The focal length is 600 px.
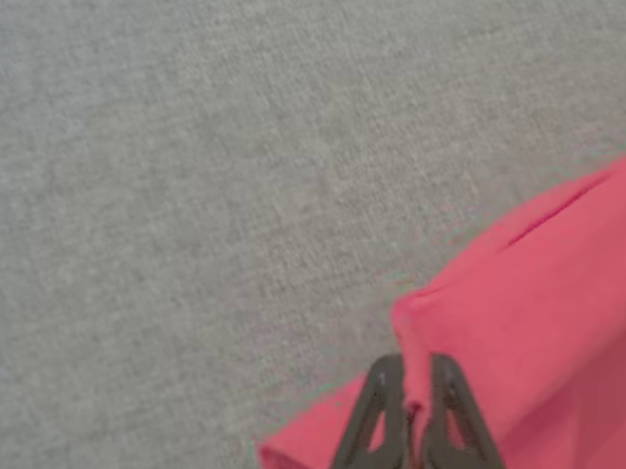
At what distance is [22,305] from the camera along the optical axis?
158mm

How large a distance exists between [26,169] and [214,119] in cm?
5.0

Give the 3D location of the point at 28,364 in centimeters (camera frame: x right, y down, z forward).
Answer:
(-6.8, 3.2, 15.3)

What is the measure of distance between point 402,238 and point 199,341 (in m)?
0.060

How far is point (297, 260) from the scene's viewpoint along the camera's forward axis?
163 millimetres

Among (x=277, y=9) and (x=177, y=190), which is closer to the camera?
(x=177, y=190)

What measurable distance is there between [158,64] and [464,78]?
88 millimetres

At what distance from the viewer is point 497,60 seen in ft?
0.614

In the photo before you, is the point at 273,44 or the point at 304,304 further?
the point at 273,44

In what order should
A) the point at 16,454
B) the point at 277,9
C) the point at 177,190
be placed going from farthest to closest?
the point at 277,9 > the point at 177,190 > the point at 16,454

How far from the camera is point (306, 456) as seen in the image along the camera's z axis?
0.131m

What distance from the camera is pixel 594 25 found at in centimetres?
19.4

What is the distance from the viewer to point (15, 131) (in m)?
0.176

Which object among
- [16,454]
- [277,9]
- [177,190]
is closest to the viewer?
[16,454]

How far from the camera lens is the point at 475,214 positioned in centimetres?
16.8

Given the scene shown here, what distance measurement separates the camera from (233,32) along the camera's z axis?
189 millimetres

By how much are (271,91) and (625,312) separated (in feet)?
0.377

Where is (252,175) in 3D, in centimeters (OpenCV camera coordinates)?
(-1.6, -1.6, 17.1)

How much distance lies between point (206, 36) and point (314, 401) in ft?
0.361

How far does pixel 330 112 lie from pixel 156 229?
0.058 metres

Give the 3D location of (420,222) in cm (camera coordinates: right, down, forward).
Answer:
(3.0, -0.4, 16.7)

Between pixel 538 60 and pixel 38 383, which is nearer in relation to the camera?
pixel 38 383

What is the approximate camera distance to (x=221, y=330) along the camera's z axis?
15.6 centimetres
